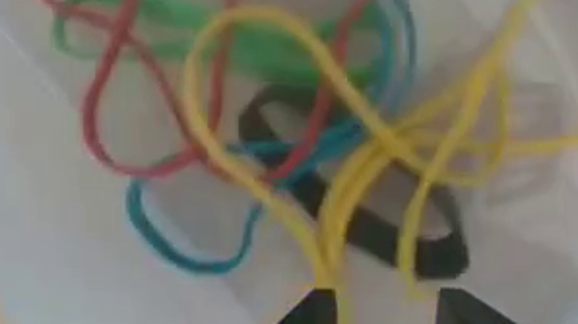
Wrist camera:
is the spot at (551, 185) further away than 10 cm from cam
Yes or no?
Yes
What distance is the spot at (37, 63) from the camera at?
About 15.1 cm
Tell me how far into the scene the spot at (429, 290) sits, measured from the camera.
About 15.6 cm
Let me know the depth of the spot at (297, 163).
About 14.7 cm
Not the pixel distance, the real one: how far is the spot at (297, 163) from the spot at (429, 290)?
About 4.7 cm
